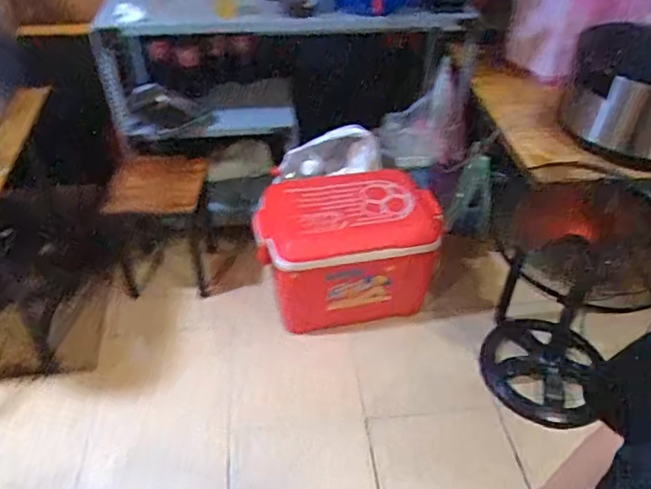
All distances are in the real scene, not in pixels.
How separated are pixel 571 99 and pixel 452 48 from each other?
638mm

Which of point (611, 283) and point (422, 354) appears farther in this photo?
point (422, 354)

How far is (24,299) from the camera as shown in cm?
171.1

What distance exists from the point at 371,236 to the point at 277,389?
2.023 feet

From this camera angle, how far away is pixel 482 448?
6.107 feet

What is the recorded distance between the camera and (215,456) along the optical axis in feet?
5.776

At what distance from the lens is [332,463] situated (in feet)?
6.032

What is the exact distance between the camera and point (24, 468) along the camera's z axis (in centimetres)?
148.6

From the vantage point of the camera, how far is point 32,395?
5.318 feet

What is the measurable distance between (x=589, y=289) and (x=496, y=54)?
3.417ft

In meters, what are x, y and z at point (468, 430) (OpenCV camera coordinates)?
(0.489, 0.634, 1.877)

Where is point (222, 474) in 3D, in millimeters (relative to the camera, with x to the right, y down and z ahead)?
(-328, 731, 1750)

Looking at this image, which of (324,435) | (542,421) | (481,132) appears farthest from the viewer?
(481,132)

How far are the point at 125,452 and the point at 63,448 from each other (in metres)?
0.173

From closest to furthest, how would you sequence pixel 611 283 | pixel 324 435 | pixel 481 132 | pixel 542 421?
pixel 611 283 < pixel 542 421 < pixel 324 435 < pixel 481 132

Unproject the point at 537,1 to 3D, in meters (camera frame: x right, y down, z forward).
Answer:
(0.763, -0.873, 1.982)

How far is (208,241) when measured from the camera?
6.921 ft

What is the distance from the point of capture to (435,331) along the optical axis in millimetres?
1944

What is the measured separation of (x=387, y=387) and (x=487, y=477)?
0.435m

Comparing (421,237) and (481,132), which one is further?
(481,132)

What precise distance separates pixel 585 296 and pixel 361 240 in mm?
645

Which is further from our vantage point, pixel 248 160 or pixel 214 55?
pixel 248 160

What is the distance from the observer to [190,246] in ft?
6.787
